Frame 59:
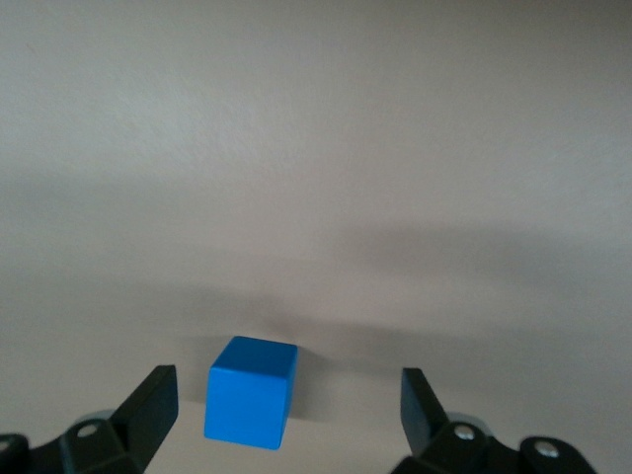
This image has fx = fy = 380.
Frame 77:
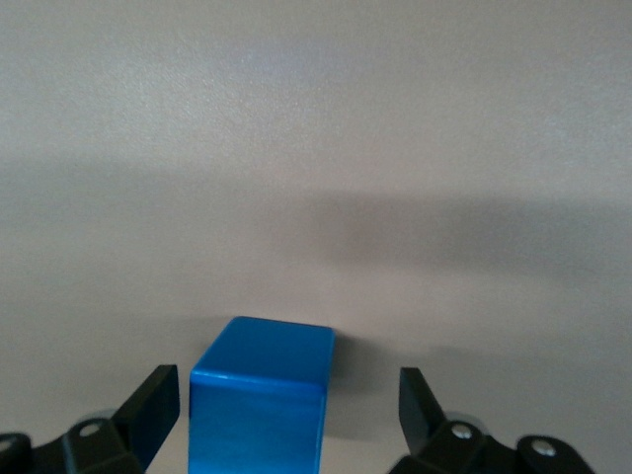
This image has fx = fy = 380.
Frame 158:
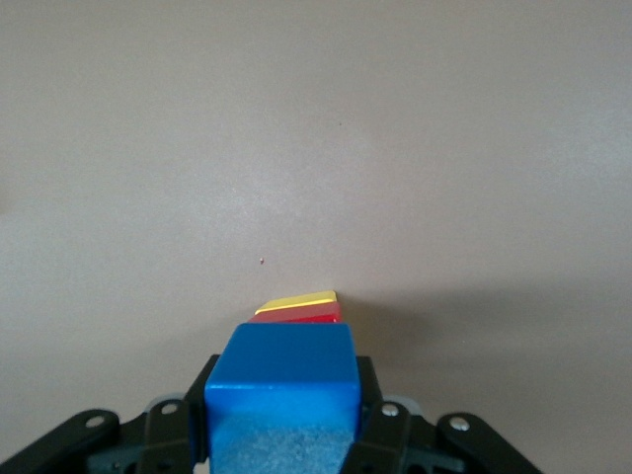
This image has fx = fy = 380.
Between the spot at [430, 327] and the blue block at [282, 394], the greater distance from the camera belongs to the spot at [430, 327].
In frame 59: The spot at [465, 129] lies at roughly 23.9 cm from the camera.
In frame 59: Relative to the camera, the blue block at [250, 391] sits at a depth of 22.5 cm.
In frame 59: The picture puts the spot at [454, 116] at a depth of 23.8 cm.
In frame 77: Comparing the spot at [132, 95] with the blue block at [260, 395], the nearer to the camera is the blue block at [260, 395].
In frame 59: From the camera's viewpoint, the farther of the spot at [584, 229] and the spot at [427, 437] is the spot at [584, 229].
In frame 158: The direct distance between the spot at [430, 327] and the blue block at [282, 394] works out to 17.8 cm.
